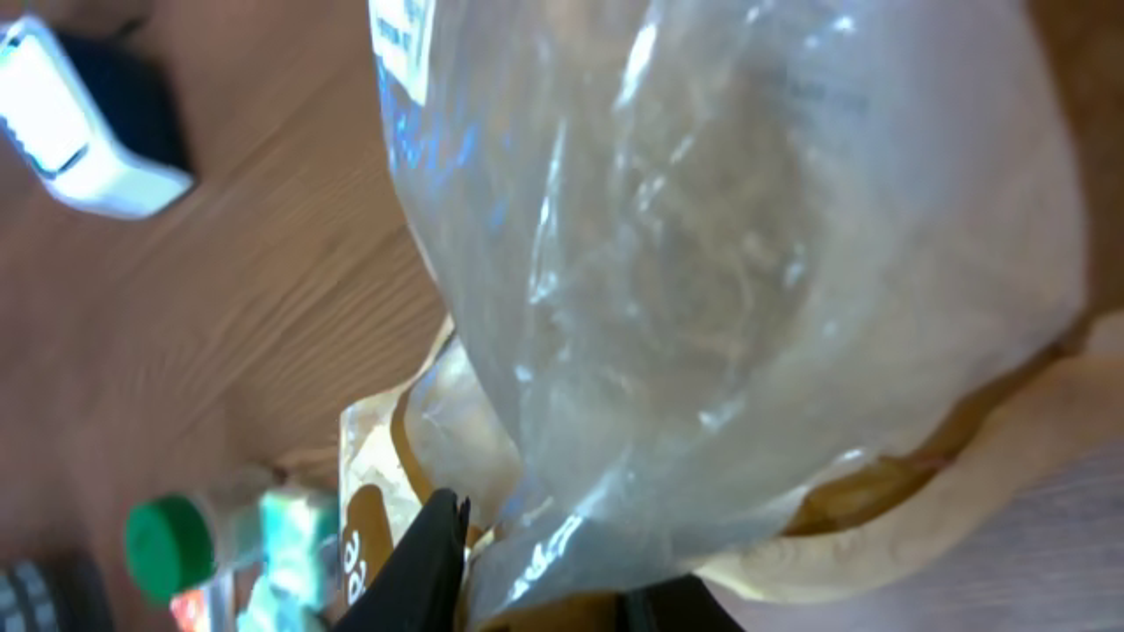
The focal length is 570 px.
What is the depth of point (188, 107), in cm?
43.8
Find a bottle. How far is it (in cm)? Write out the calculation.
Location: (194, 532)
Edges: (188, 494), (225, 573)
Size in the image = √((225 - 188)² + (573 - 494)²) = 87 px
Physical size ≈ 5.8 cm
Distance from the camera = focal length × physical size / size in the image = 570 × 5.8 / 87 = 38.0 cm
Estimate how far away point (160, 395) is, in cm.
50.8
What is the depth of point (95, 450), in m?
0.59
